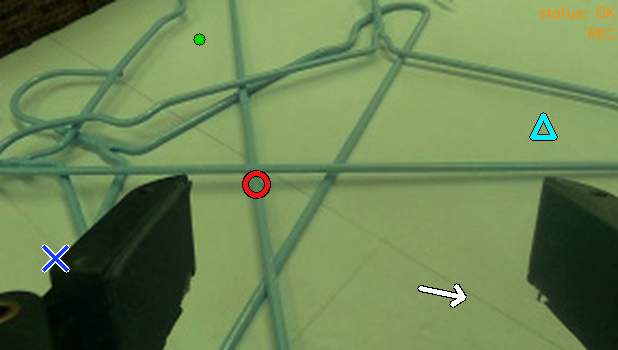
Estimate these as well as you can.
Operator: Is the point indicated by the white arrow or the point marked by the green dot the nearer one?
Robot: The point indicated by the white arrow
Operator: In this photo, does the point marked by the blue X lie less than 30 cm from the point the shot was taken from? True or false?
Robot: True
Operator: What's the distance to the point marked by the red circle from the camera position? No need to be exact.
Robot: 23 cm
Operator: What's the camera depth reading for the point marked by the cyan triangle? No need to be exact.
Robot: 24 cm
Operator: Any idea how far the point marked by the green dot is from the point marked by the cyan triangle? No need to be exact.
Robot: 22 cm
